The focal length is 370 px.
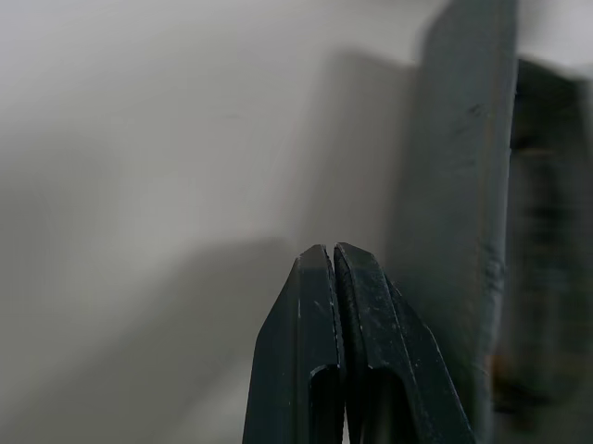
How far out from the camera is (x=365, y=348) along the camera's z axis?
60 millimetres

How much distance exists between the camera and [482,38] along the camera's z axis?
10.1 centimetres

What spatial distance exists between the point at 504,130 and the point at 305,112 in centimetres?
7.7

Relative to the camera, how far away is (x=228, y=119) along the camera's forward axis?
5.25 inches

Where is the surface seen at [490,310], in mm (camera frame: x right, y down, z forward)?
(37, 16, 68)

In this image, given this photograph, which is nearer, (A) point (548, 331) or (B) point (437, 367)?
(B) point (437, 367)

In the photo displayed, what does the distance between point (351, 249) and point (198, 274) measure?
0.167 ft

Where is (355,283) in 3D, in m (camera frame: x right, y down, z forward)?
(0.011, 0.012, 0.072)

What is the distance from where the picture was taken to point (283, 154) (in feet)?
0.44

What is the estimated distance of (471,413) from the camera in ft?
0.20

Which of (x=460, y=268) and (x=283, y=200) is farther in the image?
(x=283, y=200)

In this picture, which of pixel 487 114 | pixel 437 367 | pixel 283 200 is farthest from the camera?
pixel 283 200

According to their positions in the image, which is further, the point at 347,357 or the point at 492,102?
the point at 492,102

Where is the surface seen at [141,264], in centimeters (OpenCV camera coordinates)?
(-4.7, 1.2, 10.8)

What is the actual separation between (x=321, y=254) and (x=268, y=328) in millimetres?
24

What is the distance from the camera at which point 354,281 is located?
72 mm

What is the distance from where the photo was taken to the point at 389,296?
70 millimetres

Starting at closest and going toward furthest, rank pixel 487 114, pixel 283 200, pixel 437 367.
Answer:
pixel 437 367 → pixel 487 114 → pixel 283 200

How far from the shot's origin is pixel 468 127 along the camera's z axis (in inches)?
3.67

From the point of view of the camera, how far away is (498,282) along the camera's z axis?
0.233 ft

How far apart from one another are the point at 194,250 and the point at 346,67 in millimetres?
100

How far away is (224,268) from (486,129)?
3.20 inches

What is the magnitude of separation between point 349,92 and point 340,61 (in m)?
0.02
